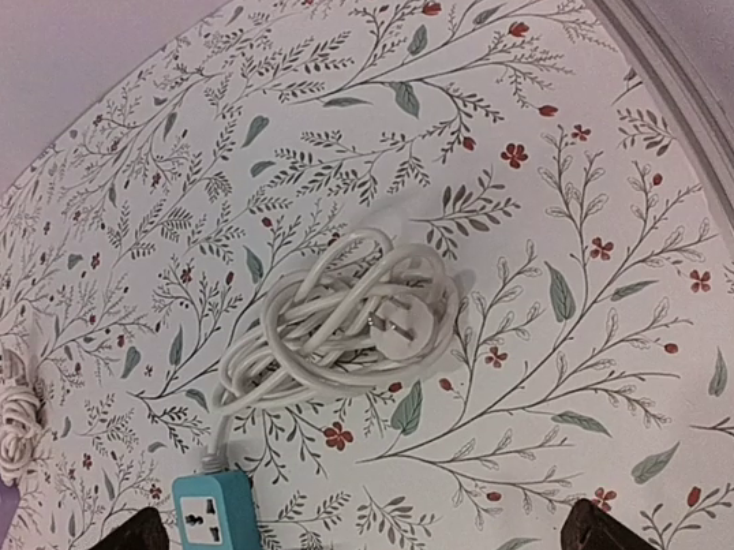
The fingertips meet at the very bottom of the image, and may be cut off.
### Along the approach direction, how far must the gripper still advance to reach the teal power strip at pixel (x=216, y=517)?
12.7 centimetres

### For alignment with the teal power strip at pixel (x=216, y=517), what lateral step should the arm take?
Left: 9.6 centimetres

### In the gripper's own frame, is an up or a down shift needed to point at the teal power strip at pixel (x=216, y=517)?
Down

